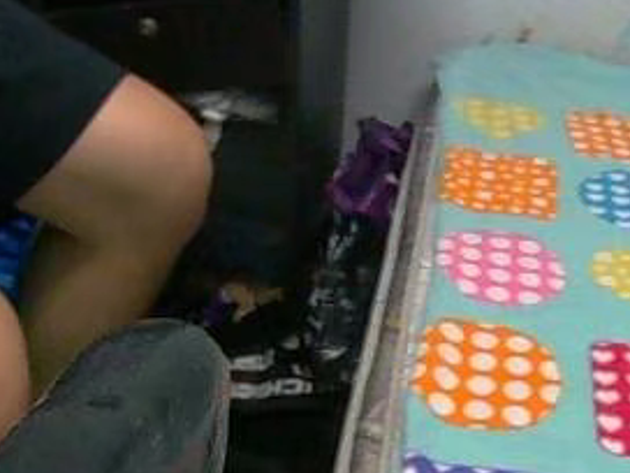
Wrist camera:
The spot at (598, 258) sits 86.3cm from the camera.
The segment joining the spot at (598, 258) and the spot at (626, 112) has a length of 38.4cm.
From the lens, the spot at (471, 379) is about 69.6cm away.
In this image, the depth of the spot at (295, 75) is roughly 108.8cm.
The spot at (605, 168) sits 103.1cm from the camera.
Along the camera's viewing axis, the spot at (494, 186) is 97.5cm out.
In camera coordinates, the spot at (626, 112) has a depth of 117.6cm.
